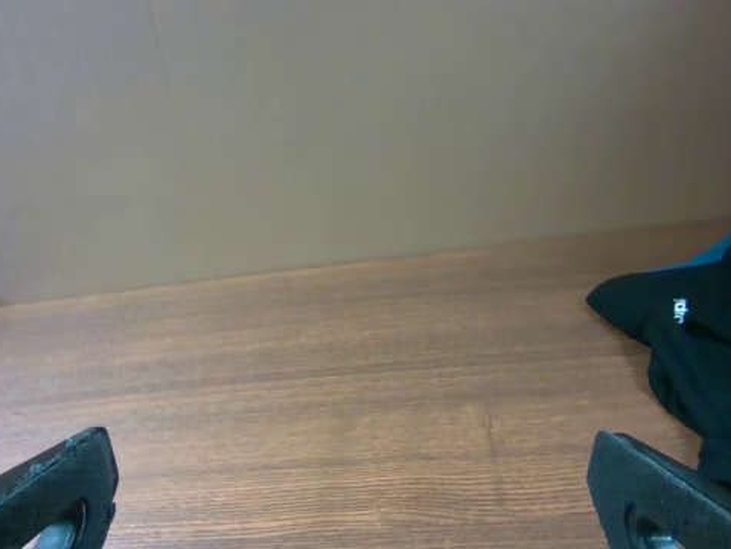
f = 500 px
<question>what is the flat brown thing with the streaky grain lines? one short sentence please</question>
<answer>it's a wooden surface, like a tabletop.</answer>
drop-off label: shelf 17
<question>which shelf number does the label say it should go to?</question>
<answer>shelf 17</answer>
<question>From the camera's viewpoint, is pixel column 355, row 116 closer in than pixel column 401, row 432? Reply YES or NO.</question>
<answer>NO</answer>
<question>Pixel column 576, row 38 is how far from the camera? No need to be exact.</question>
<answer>about 51 centimetres</answer>
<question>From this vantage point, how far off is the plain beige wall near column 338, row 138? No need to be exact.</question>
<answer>about 56 centimetres</answer>
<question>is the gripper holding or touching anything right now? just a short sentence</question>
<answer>no, the gripper doesn't seem to be holding or touching anything.</answer>
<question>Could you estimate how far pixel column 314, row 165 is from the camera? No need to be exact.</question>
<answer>about 57 centimetres</answer>
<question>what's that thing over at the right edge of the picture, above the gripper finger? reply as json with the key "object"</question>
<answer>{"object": "dark cloth with small white lettering"}</answer>
